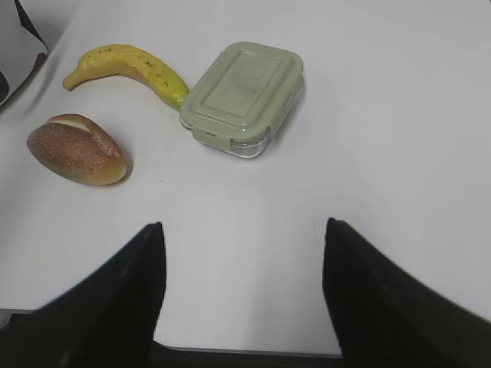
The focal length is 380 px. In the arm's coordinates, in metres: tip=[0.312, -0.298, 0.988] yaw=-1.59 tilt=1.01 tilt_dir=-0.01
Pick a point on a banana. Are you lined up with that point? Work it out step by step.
Banana: pixel (115, 59)
Where the gripper would land if it went straight down: (243, 352)
Gap right in the image ≈ -0.163 m
Gap up in the image ≈ 0.349 m
Image right, in the arm's axes = (cos(yaw), sin(yaw)) = (cos(-1.59), sin(-1.59)) = (-0.019, -1.000)
Image up, in the arm's axes = (-sin(yaw), cos(yaw)) = (1.000, -0.019)
Move = gap right · image right + gap up · image up = -0.163 · (-0.019, -1.000) + 0.349 · (1.000, -0.019) = (0.352, 0.156) m
Goal = tip + move = (0.312, -0.298) + (0.352, 0.156) = (0.664, -0.142) m
Length of the move = √(0.352² + 0.156²) = 0.385 m
Lined up (within 0.02 m)? 0.385 ≥ 0.02, so no
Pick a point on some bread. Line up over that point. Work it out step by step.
Bread: pixel (70, 145)
Where the gripper would land if it went straight down: (243, 352)
Gap right in the image ≈ -0.170 m
Gap up in the image ≈ 0.185 m
Image right, in the arm's axes = (cos(yaw), sin(yaw)) = (cos(-1.59), sin(-1.59)) = (-0.019, -1.000)
Image up, in the arm's axes = (-sin(yaw), cos(yaw)) = (1.000, -0.019)
Move = gap right · image right + gap up · image up = -0.170 · (-0.019, -1.000) + 0.185 · (1.000, -0.019) = (0.188, 0.166) m
Goal = tip + move = (0.312, -0.298) + (0.188, 0.166) = (0.500, -0.132) m
Length of the move = √(0.188² + 0.166²) = 0.251 m
Lined up before moving (within 0.02 m)? 0.251 ≥ 0.02, so no
